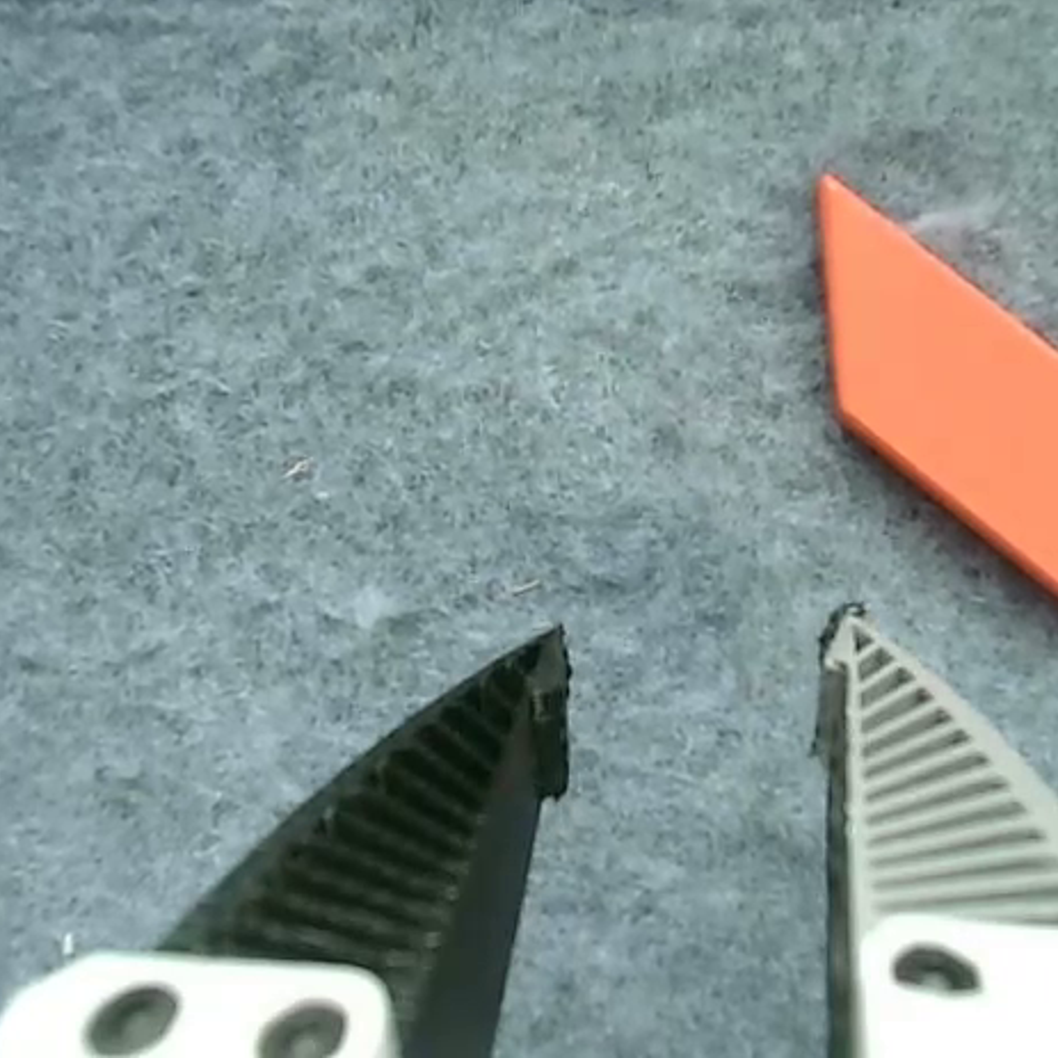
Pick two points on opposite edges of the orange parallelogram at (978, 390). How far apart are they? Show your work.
Physical span ≈ 2.6 cm
Edges: (909, 478), (1029, 328)
Span in pixels = sqrt((1029 - 909)^2 + (478 - 328)^2) = 192 px
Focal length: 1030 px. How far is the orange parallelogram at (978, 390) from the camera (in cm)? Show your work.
Distance = focal length * physical span / span in pixels = 1030 * 2.6 / 192 = 13.9 cm
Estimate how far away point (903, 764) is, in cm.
10.1
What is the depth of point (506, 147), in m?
0.161
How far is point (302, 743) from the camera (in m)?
0.161
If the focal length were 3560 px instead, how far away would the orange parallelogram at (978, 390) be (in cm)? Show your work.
Distance = focal length * physical span / span in pixels = 3560 * 2.6 / 192 = 48.2 cm
